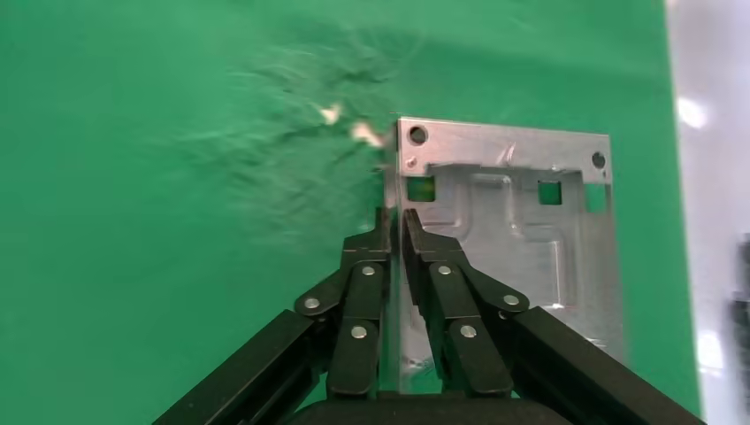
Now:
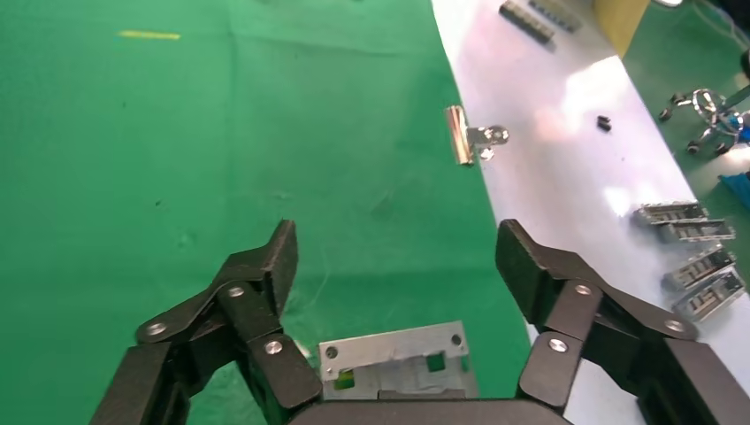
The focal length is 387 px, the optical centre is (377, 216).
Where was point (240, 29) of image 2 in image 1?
out of view
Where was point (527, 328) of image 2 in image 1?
[677, 175]
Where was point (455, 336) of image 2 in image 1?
[597, 155]
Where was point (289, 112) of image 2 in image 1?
out of view
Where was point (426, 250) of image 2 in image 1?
[563, 32]
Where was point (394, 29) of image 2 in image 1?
out of view
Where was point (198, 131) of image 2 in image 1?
out of view
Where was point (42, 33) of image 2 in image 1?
out of view
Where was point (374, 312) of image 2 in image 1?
[477, 104]
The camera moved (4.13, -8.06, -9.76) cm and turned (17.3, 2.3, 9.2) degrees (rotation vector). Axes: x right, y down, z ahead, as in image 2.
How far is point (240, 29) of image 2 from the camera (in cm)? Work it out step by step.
Match in image 1: out of view, so can't triangulate
Estimated depth ≈ 40.2 cm
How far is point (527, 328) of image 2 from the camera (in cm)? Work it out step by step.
Match in image 1: (677, 175)
Lens distortion: small
With the camera's turn undone = (677, 175) rotated by (-17.3, -2.3, -9.2) degrees = (651, 247)
Disparity in x = 651 - 527 = 124 px
Pixels from centre = 651 - 377 = 274 px
Depth = (focal length · move right - pixels from centre · move ahead) / disparity = (387 · 4.13 - 274 · (-9.76)) / 124 = (1598.31 - (-2674.24)) / 124 = 4272.55 / 124 = 34.5 cm
